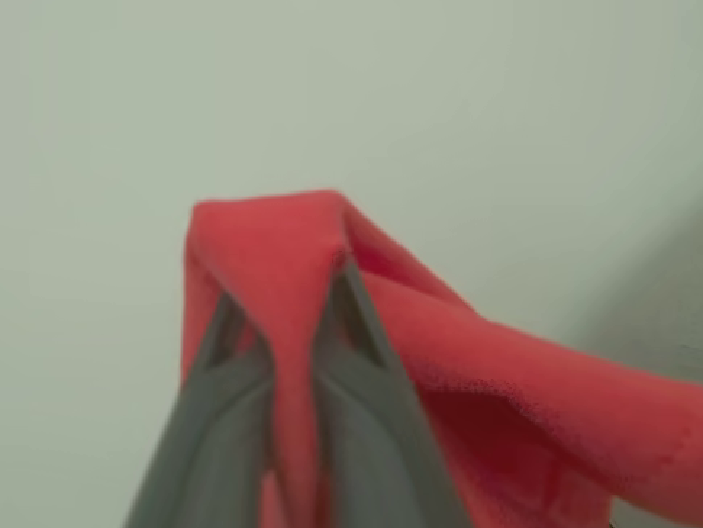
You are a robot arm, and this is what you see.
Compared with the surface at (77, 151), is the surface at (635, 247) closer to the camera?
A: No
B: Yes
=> A
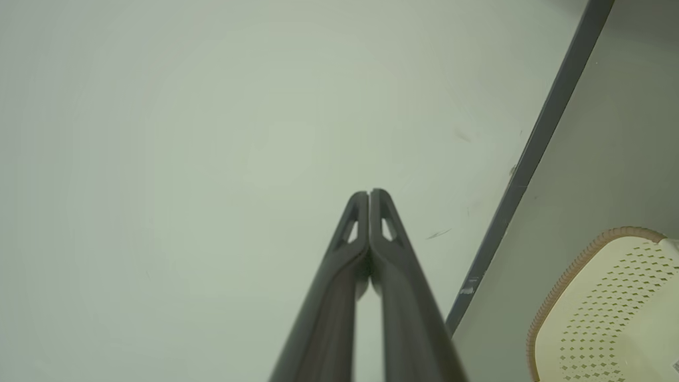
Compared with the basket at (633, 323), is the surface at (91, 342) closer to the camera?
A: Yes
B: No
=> B
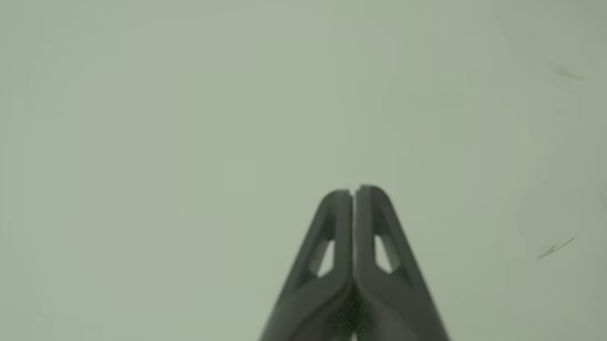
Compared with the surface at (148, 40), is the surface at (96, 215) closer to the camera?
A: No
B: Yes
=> A
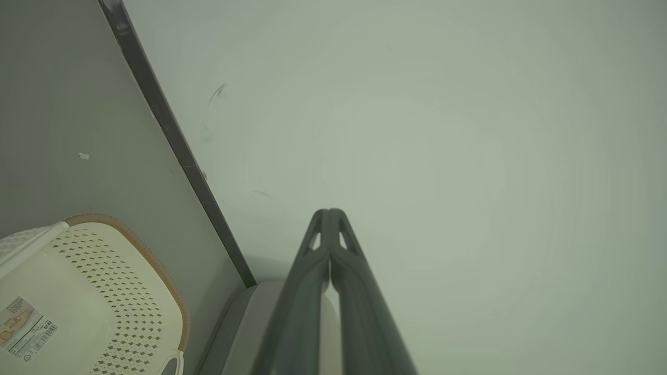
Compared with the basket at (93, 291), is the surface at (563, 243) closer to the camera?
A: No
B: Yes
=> A
